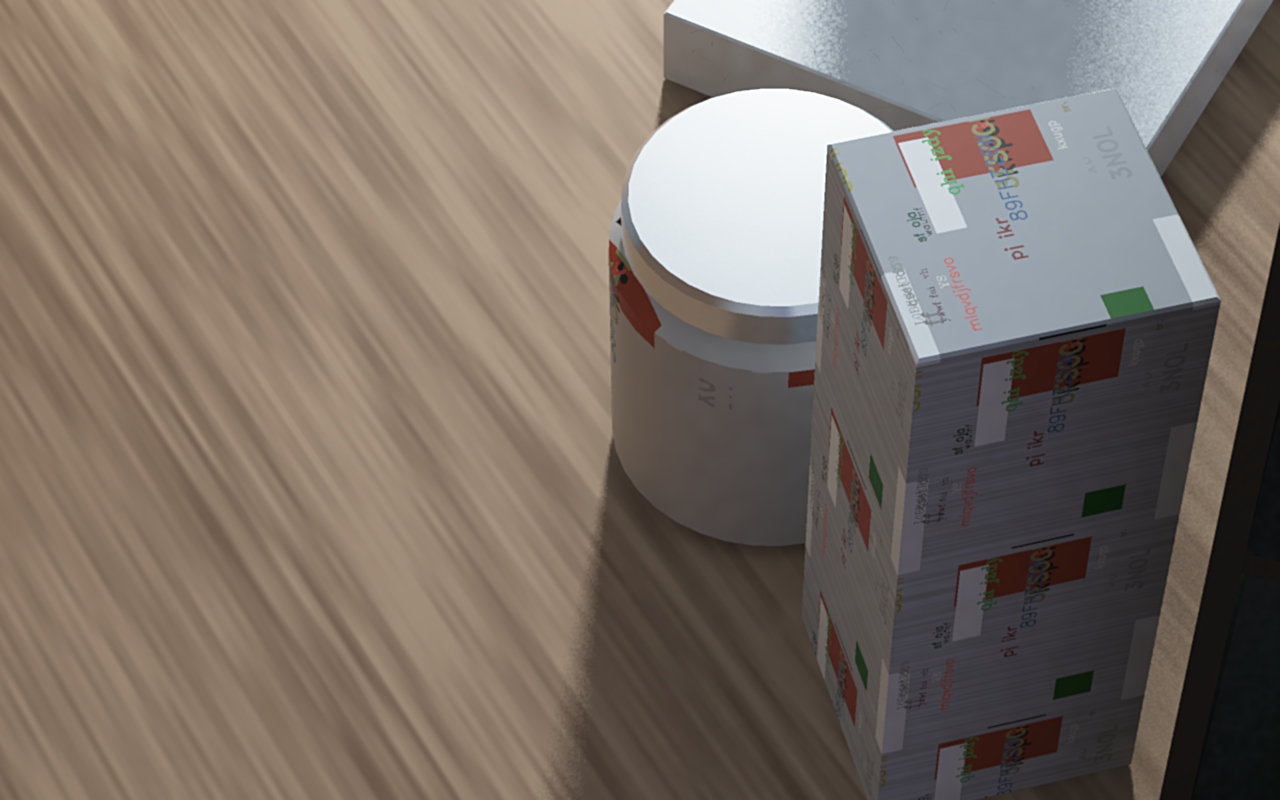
Q: distance between the jar at (724, 309) and pixel (602, 244)?
Approximately 15.4 cm.

Camera-wise, the jar at (724, 309) or pixel (602, 244), which is closer?
The jar at (724, 309).

Estimate the camera's range to pixel (597, 284).
Approximately 100.9 cm.

